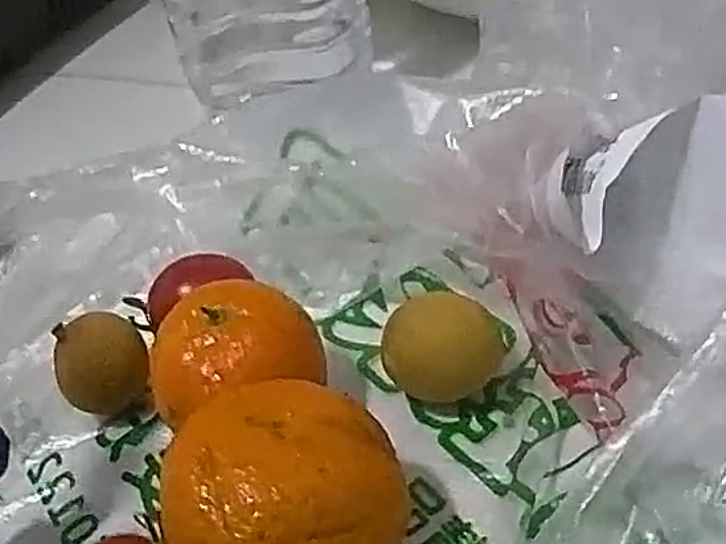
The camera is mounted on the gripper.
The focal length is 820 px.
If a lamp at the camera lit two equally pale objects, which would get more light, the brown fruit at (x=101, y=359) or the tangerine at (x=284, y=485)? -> the tangerine
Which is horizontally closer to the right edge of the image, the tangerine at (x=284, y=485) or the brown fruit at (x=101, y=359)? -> the tangerine
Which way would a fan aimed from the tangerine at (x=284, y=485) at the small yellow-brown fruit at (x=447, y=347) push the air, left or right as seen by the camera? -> right
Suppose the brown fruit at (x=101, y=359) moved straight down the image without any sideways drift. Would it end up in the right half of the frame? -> no
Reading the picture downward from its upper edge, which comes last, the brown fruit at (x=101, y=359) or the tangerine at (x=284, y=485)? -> the tangerine
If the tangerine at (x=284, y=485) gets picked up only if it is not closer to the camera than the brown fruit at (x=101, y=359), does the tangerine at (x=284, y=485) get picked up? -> no
